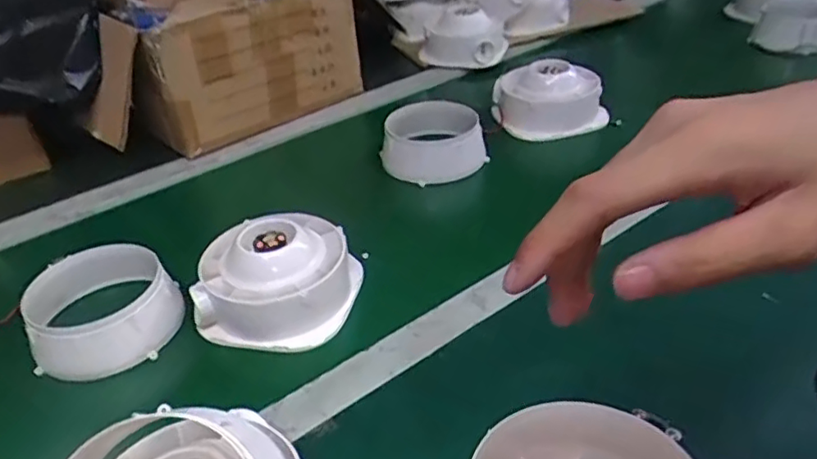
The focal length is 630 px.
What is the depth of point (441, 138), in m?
0.753
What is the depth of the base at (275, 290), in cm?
56.8
